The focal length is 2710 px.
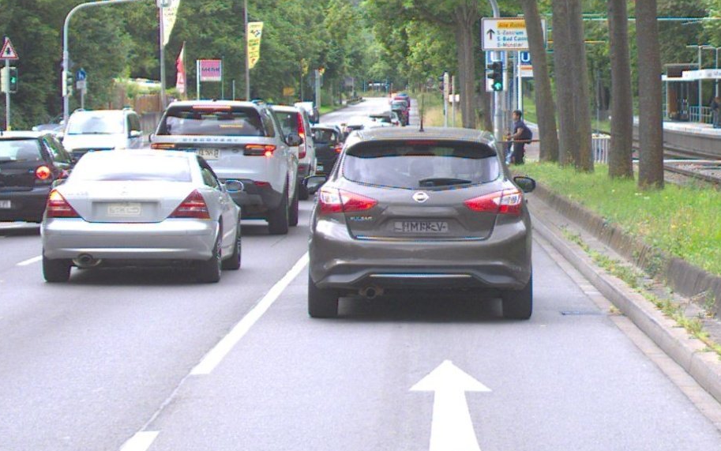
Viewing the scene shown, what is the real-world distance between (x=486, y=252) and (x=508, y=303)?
0.89 m

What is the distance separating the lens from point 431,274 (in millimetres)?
20124

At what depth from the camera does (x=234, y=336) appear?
20.0 m

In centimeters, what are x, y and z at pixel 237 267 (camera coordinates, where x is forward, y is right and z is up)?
(2598, -117, -40)

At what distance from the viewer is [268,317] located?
21.8 m

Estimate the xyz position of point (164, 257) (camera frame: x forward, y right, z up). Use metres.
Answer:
(25.58, -1.84, -0.30)

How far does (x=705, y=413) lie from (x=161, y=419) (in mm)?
2959

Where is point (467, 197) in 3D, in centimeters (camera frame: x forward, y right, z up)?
(2025, 80, 20)

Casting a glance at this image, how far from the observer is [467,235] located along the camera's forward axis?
2022cm

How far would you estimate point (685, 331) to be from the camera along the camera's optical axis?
1897 cm

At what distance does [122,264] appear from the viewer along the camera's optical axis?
25729 millimetres

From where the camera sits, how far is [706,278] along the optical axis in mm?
21890

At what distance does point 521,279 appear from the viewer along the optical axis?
796 inches

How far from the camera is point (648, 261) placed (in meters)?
27.8
